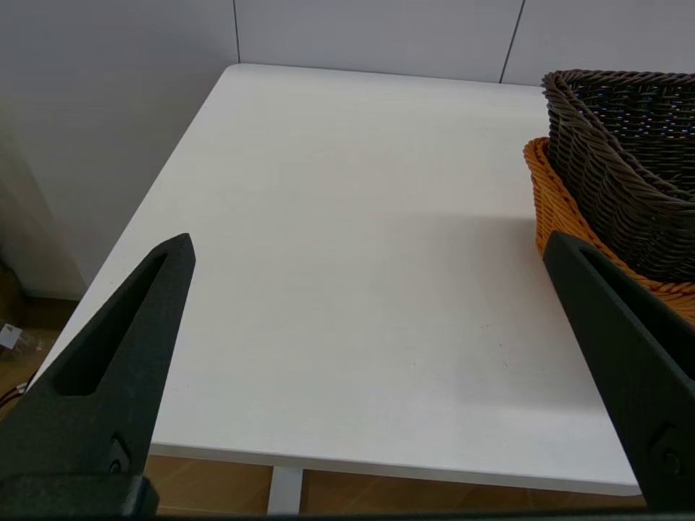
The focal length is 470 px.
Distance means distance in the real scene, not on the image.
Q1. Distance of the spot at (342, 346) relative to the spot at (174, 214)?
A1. I'd say 0.211 meters.

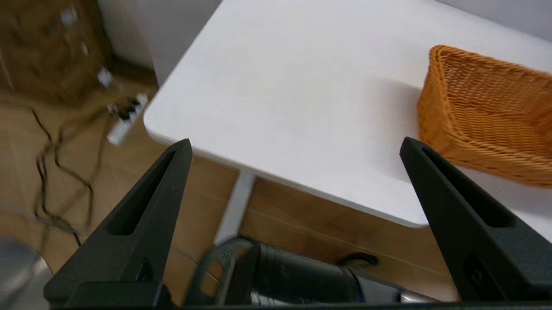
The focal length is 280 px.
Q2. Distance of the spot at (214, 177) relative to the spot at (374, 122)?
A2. I'd say 0.778 meters.

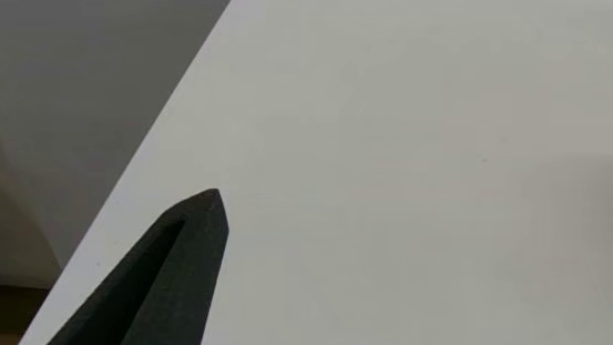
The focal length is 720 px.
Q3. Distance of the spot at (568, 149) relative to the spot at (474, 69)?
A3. I'd say 0.108 meters.

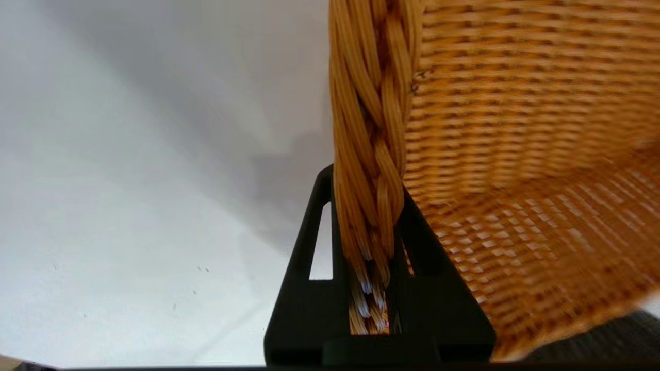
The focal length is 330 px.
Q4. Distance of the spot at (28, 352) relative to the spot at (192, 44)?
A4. I'd say 0.200 meters.

